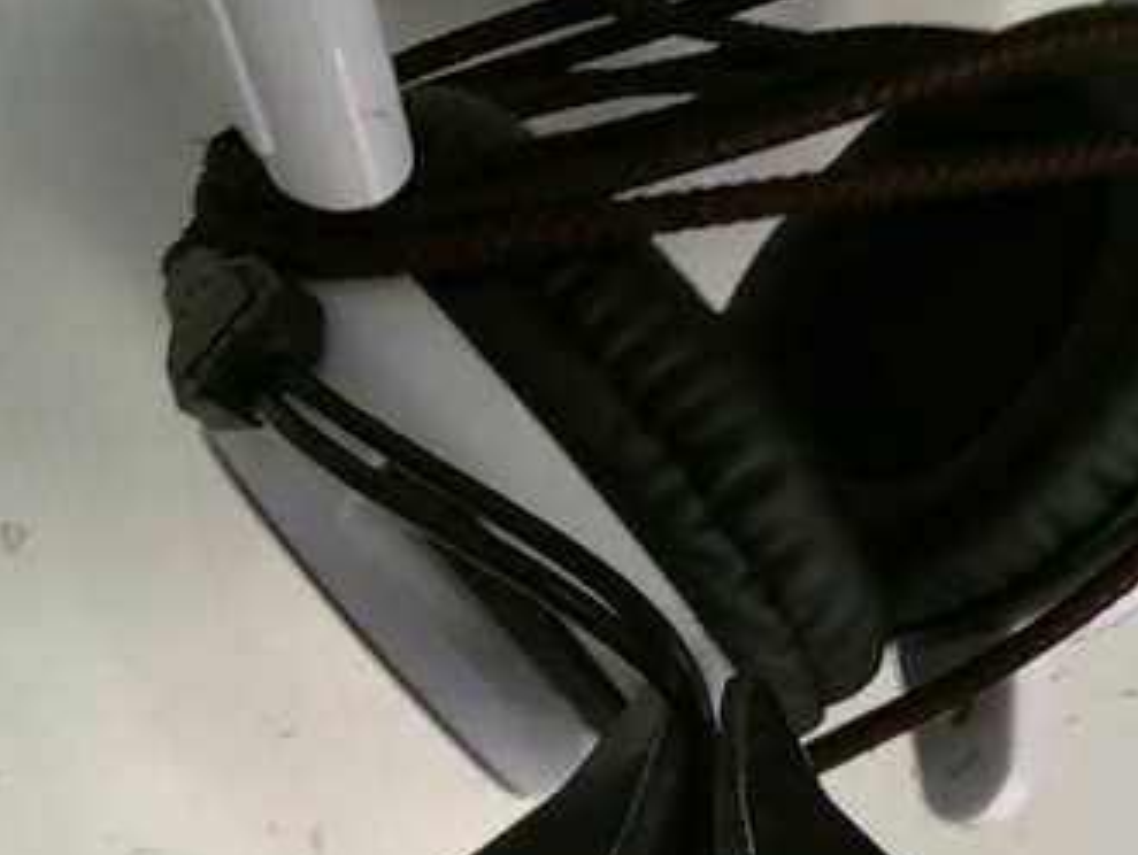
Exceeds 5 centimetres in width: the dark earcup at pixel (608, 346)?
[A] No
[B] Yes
A

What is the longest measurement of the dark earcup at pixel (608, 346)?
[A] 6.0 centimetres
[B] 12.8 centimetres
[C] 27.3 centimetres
A

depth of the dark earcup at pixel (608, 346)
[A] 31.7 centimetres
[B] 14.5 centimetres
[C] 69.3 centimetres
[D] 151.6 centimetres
B

